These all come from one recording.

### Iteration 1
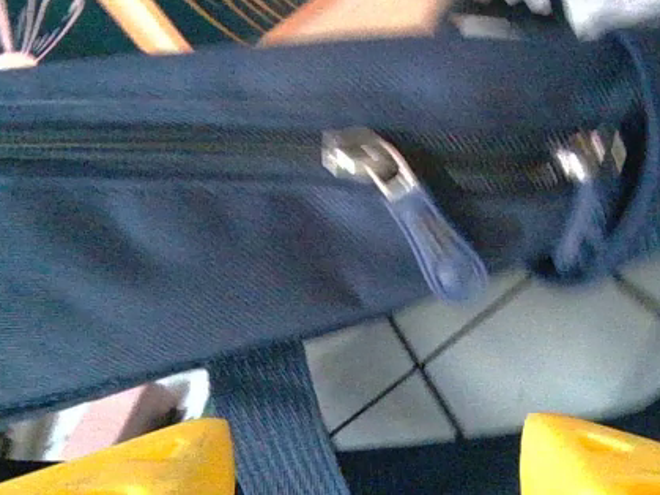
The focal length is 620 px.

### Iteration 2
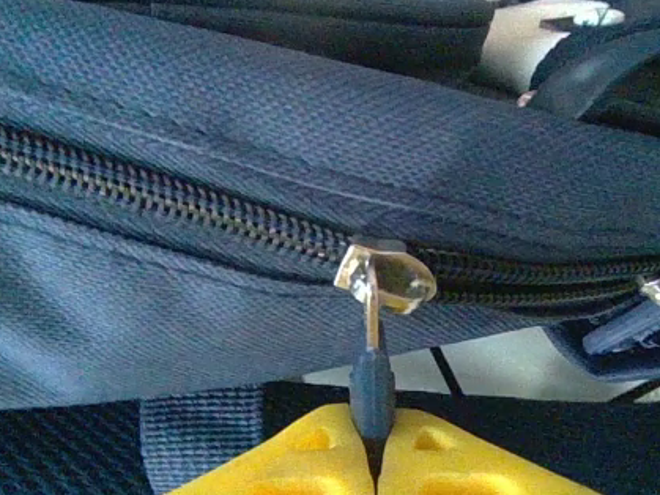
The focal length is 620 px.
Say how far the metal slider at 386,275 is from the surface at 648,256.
Roughly 5.4 centimetres in a straight line.
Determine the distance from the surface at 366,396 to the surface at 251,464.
Somewhere around 1.7 centimetres.
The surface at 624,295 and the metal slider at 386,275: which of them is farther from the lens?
The surface at 624,295 lies farther out.
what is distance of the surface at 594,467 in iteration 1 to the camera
The camera is 7.1 centimetres from the surface at 594,467 in iteration 1.
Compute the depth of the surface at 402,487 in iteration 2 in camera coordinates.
6.9 centimetres or so.
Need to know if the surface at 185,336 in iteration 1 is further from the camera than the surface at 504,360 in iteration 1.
No
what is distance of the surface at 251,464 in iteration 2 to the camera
7.6 centimetres.
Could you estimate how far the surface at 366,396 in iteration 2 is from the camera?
Around 8.3 centimetres.
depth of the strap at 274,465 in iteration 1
Estimated at 14.9 centimetres.
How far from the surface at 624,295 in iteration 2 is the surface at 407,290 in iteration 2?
They're about 5.2 centimetres apart.
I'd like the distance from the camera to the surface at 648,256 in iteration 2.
Its depth is about 11.5 centimetres.
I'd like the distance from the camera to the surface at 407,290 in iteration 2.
It's about 10.0 centimetres away.
